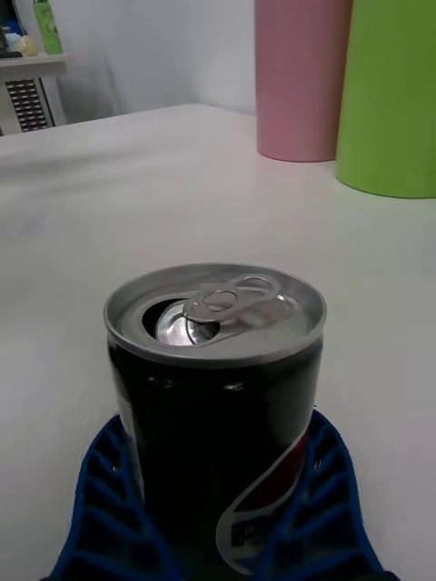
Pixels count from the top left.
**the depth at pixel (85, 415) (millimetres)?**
Roughly 186 mm from the viewpoint.

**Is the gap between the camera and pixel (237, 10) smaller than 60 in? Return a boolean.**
true

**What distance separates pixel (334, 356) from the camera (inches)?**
About 8.2 in from the camera.

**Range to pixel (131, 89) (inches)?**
The depth is 50.2 in.

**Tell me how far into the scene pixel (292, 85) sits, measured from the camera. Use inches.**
Close to 17.8 in.

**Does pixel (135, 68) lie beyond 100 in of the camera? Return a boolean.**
false

